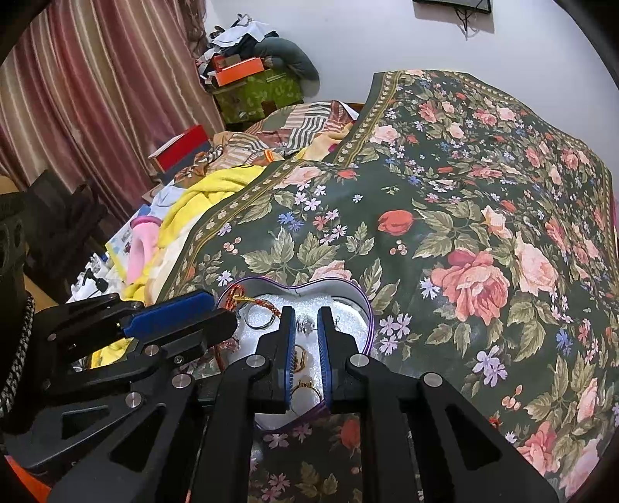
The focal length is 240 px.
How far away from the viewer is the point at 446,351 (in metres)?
0.117

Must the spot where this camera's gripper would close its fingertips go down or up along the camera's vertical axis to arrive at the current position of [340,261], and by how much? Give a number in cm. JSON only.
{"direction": "up", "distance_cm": 3.2}

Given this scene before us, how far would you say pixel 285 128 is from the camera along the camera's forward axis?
2.775 feet

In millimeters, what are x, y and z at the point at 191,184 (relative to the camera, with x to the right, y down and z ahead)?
(-335, -218, 650)

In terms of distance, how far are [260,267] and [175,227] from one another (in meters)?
0.245

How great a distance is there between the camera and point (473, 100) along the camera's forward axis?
367 mm

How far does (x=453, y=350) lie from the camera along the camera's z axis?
0.114 m

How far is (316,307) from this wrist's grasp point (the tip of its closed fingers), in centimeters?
2.2

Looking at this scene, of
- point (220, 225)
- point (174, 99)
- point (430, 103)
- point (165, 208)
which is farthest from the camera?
point (174, 99)

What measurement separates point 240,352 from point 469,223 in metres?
0.191

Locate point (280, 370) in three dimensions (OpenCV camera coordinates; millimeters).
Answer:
(-7, 39, 76)

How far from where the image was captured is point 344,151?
390 millimetres

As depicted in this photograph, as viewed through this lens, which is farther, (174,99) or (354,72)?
(174,99)

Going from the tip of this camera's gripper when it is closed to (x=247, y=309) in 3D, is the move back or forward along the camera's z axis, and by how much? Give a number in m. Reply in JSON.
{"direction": "forward", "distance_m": 0.025}

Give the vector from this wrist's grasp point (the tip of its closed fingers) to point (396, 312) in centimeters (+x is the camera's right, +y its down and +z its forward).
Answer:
(6.1, 0.0, 1.5)

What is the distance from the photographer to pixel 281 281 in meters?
0.189

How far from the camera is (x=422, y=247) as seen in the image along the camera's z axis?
0.155 metres

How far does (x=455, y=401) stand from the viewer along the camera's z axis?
5.2cm

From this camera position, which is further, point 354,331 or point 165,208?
point 165,208

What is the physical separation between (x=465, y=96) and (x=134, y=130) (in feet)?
5.580

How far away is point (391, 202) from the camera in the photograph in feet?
0.614

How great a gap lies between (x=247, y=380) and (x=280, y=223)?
16.4cm

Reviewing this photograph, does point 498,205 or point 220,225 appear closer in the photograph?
point 498,205

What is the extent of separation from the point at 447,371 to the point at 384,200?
14.3 cm

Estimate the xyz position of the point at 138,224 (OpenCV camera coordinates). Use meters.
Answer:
(-0.412, -0.081, 0.499)

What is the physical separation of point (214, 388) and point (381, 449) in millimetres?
54

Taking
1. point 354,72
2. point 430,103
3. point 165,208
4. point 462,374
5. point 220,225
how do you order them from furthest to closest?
point 354,72
point 165,208
point 430,103
point 220,225
point 462,374
